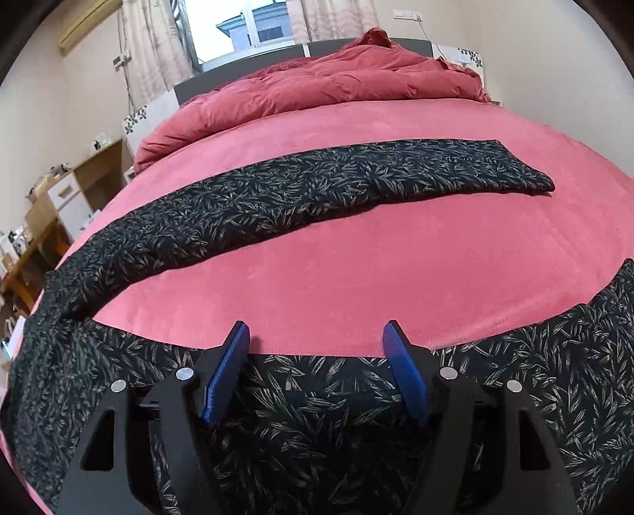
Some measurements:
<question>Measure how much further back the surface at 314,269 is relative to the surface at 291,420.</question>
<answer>Roughly 7.6 centimetres.</answer>
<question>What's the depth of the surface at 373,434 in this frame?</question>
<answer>8.4 centimetres from the camera.</answer>
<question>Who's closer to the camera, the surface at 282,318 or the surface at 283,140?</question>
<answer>The surface at 282,318 sits closer.</answer>
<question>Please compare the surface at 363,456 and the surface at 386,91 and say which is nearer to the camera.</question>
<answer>the surface at 363,456</answer>
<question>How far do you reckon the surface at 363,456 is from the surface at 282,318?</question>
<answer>Looks like 9.1 centimetres.</answer>
